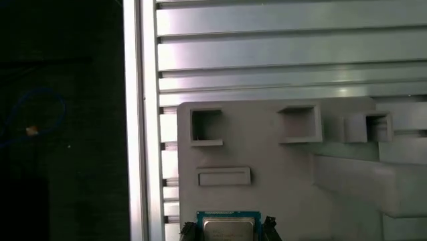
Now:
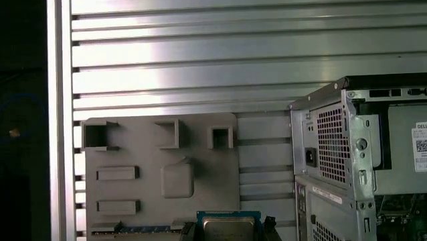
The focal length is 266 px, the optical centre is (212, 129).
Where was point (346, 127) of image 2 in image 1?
out of view
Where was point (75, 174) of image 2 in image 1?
[162, 177]
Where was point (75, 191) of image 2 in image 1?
[163, 200]
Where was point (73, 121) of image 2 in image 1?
[159, 108]
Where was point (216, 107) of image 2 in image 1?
[348, 89]
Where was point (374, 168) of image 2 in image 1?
out of view
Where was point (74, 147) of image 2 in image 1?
[161, 141]
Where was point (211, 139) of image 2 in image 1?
[364, 130]
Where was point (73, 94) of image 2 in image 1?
[158, 72]
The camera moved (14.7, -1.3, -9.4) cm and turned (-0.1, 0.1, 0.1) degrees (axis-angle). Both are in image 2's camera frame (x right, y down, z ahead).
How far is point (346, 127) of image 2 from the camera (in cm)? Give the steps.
Match in image 1: out of view, so can't triangulate
Depth by eye ≈ 22.0 cm
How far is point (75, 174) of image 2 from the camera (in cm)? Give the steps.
Match in image 1: (162, 177)
Lens distortion: small
With the camera's turn undone = (162, 177) rotated by (0.1, -0.1, -0.1) degrees = (162, 177)
Parallax in x = 162 - 75 = 87 px
Pixels from centre = 162 - 212 = -50 px
Depth = (focal length · move right - pixels from centre · move ahead) / parallax = (266 · 14.7 - (-50) · (-9.4)) / 87 = (3910.2 - 470) / 87 = 3440.2 / 87 = 39.5 cm
